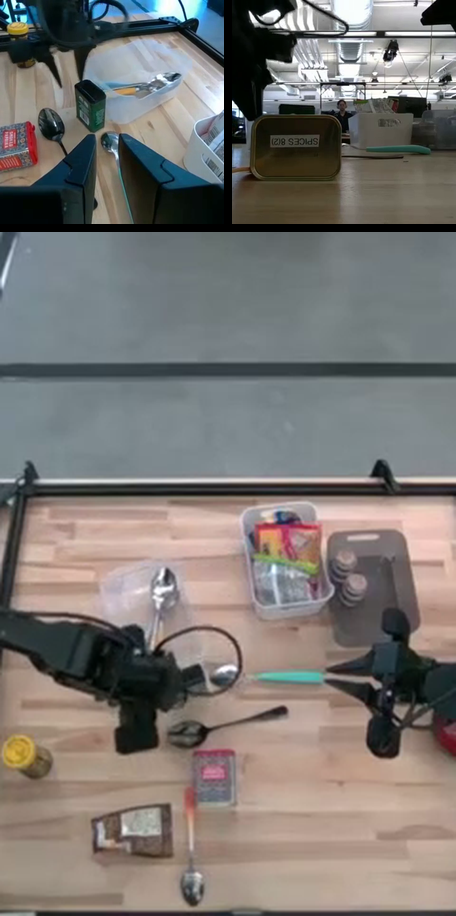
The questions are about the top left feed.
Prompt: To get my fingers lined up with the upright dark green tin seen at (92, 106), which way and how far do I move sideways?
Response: 1.0 centimeters to the left

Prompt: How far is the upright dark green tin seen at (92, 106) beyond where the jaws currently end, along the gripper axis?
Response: Around 21.7 centimeters

